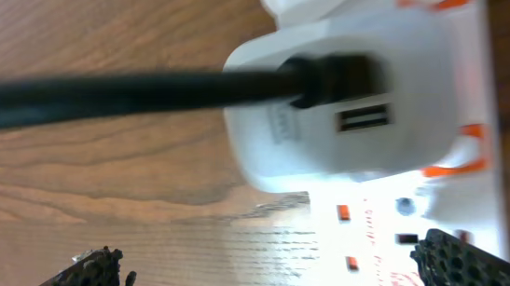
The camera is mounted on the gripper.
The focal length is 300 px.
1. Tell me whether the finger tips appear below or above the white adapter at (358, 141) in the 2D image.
Below
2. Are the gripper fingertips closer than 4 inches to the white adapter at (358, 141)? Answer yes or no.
Yes
